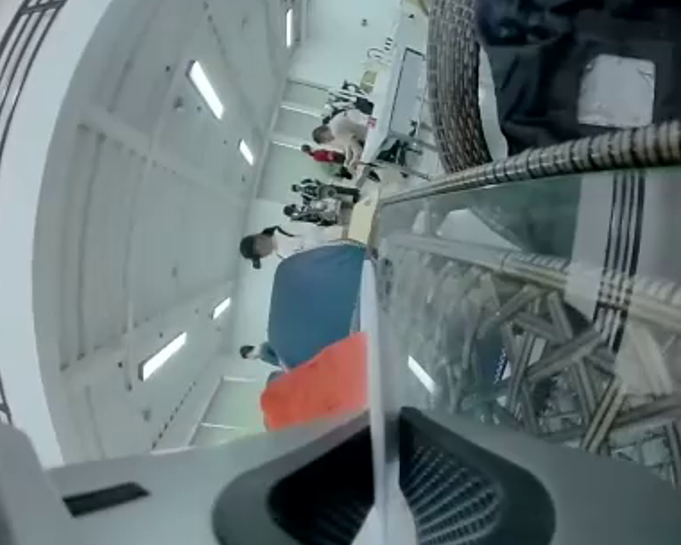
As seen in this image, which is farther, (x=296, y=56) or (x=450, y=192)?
(x=296, y=56)

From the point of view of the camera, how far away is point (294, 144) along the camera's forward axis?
18.314ft

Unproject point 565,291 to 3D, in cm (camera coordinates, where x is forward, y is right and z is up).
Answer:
(8.1, 8.6, -0.7)

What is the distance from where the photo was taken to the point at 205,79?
2.510 m

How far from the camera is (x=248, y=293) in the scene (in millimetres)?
5784

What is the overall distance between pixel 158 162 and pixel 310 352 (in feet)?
10.101

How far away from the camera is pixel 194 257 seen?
4.279 meters

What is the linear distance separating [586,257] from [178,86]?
12.100 feet

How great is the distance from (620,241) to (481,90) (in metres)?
0.404

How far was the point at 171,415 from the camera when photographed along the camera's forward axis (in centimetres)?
389.3

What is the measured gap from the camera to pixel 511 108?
257 millimetres

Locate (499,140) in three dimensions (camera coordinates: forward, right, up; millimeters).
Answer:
(353, 241, 214)

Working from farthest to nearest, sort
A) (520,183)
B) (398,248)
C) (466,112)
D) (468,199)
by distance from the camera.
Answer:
(466,112)
(398,248)
(468,199)
(520,183)

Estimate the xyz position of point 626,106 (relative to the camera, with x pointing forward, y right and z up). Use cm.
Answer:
(14.7, 26.8, 17.1)

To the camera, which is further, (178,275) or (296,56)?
(296,56)

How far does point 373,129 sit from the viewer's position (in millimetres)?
1509

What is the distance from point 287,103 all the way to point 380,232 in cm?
630.5

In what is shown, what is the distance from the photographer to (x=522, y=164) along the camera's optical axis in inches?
4.04

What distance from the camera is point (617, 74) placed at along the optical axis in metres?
0.146

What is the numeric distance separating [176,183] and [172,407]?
3.414m

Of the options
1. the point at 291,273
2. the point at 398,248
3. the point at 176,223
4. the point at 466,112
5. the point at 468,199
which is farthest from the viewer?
the point at 176,223

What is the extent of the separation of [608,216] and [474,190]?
9.1 centimetres
